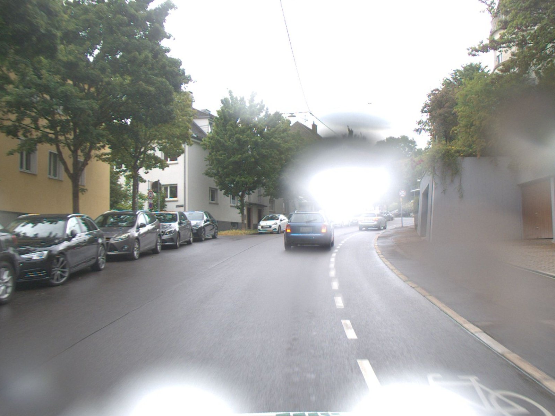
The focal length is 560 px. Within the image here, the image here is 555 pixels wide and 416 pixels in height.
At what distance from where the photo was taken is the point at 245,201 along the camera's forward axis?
4464cm

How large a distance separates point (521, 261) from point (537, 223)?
8760mm

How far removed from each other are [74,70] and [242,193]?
2825cm

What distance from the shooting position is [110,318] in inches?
302

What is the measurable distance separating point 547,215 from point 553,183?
1.26 metres

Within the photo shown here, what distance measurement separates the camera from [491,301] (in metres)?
8.72

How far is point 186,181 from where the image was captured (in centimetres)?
4365

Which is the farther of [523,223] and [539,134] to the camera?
[523,223]

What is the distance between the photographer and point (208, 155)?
140 ft

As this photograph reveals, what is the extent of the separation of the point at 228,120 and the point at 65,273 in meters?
32.1

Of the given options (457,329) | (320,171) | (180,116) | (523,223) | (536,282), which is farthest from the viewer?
(320,171)

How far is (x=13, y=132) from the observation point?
17.5 meters

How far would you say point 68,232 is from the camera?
12423 millimetres

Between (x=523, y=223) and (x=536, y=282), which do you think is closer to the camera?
(x=536, y=282)

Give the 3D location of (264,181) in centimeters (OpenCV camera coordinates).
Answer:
(-112, -211, 4675)

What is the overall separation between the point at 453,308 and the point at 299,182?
158 feet

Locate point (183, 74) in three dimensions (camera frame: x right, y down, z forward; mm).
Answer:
(-3353, -4567, 20086)

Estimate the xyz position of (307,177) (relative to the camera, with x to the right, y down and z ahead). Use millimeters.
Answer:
(2982, -2953, 56163)

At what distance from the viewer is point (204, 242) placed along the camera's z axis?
25574mm

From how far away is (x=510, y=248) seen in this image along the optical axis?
18143 mm

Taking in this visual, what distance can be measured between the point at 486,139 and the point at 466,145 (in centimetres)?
99

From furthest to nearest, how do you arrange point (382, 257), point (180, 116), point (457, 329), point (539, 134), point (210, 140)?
point (210, 140)
point (180, 116)
point (539, 134)
point (382, 257)
point (457, 329)
